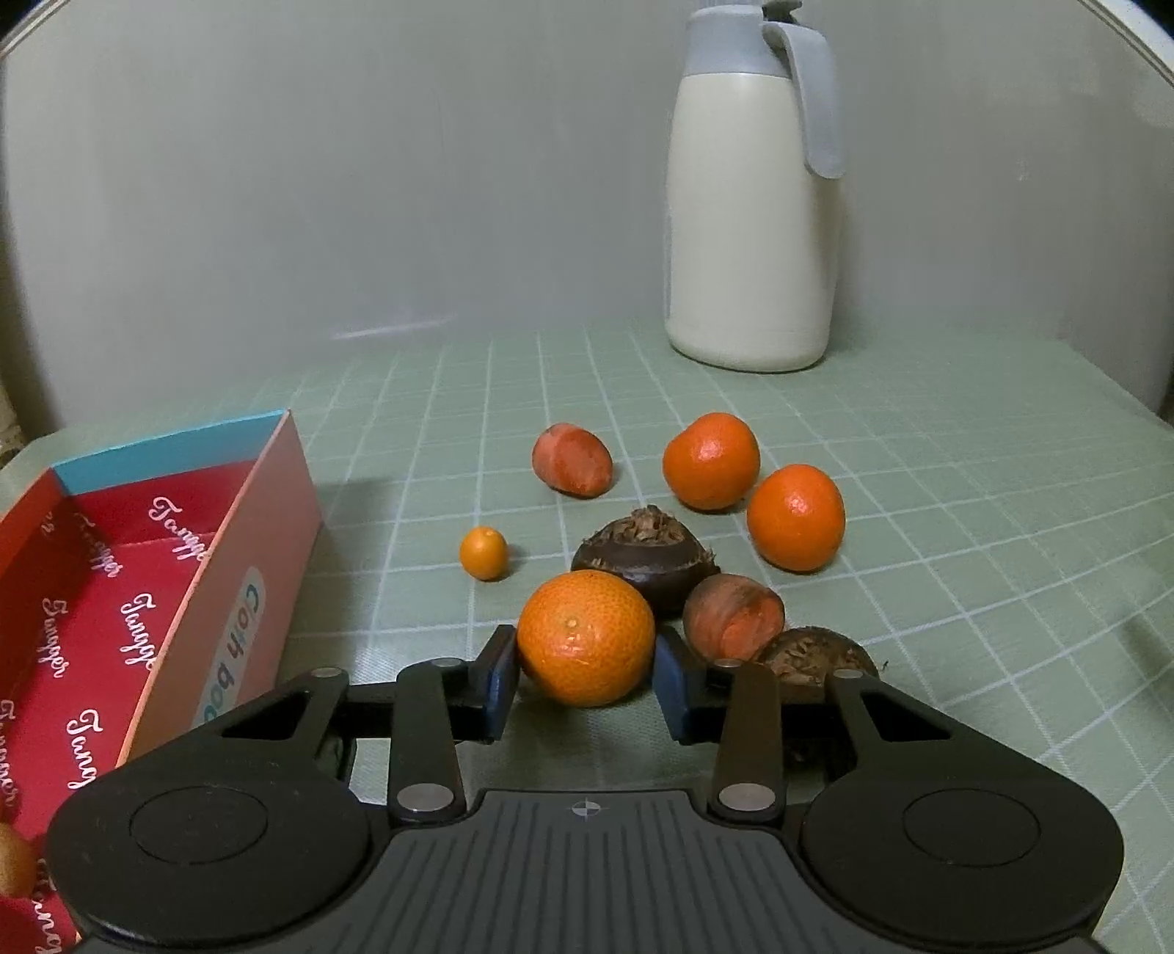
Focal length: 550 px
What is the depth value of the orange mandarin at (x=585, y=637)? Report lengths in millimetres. 132
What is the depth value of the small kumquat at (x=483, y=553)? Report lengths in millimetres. 196
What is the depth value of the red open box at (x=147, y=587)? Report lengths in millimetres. 196
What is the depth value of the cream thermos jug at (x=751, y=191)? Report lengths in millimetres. 287
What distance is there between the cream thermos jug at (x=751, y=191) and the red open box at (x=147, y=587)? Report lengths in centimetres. 39.6
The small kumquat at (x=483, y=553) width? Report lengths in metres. 0.019
